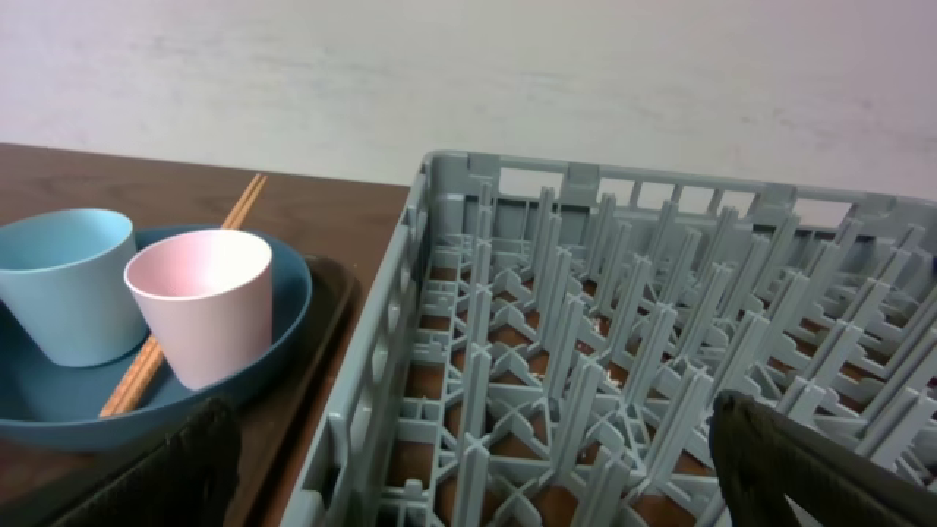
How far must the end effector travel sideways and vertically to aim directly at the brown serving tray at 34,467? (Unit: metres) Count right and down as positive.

(-0.229, 0.133)

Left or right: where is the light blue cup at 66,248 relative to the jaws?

left

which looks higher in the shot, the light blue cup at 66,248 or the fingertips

the light blue cup at 66,248

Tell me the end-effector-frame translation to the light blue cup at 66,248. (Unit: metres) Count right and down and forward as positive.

(-0.258, 0.047, 0.206)

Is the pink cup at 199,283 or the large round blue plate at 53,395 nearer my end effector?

pink cup

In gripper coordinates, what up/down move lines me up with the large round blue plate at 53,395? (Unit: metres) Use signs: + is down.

0.122

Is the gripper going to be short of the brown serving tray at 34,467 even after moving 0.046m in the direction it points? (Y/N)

Y

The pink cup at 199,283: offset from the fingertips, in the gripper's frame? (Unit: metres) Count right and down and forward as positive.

(-0.172, 0.068, 0.198)

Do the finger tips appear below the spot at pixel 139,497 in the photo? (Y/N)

N

